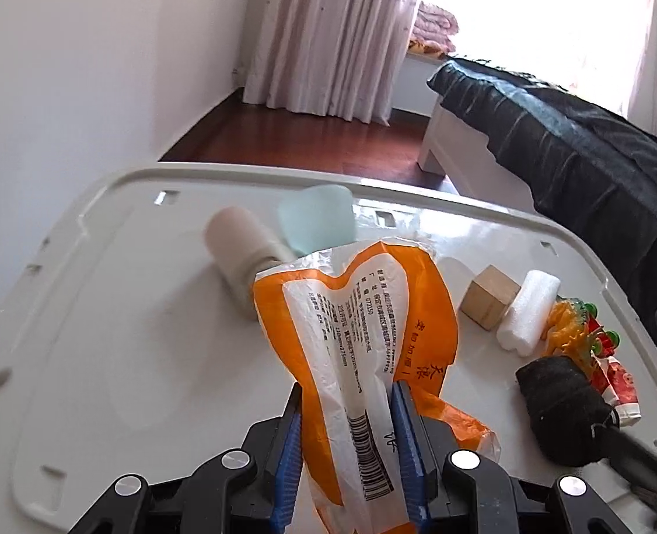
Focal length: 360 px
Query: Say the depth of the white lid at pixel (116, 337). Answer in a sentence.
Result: Its depth is about 8.0 inches.
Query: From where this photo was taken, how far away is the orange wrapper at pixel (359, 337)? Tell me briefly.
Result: Somewhere near 4.6 inches.
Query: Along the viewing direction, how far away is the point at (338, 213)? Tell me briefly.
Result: Around 10.9 inches.
